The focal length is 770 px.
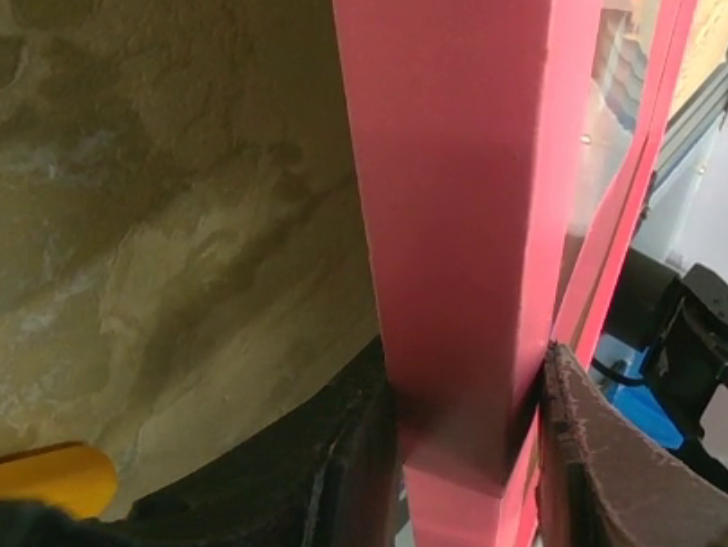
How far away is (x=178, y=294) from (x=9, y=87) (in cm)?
7.6

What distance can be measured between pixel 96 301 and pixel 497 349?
4.49 inches

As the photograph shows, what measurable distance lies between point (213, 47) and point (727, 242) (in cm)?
74.9

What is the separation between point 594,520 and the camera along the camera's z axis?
65mm

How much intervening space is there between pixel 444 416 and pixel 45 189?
0.092 m

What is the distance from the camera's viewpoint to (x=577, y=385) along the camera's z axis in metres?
0.111

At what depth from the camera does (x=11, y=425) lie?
191 millimetres

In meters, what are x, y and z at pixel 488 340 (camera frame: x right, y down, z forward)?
(0.017, 0.009, 0.106)

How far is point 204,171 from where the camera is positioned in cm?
19.5

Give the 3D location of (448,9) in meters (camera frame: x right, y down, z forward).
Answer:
(0.008, -0.024, 0.070)

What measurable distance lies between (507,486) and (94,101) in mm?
108

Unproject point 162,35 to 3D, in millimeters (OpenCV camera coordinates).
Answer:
(-40, -48, 163)

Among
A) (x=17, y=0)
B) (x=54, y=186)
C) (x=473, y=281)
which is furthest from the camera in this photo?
(x=54, y=186)

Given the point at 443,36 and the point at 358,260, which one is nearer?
the point at 443,36

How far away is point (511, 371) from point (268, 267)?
13.7 cm

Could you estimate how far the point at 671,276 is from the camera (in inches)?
19.35

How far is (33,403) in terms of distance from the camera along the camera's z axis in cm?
19.3

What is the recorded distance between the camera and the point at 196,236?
20.5 centimetres

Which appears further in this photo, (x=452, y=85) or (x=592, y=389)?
(x=592, y=389)

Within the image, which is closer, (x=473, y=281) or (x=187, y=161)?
(x=473, y=281)

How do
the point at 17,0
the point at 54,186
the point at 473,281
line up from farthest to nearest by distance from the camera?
the point at 54,186
the point at 17,0
the point at 473,281

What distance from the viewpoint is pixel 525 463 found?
0.148 metres

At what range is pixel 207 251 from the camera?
211mm
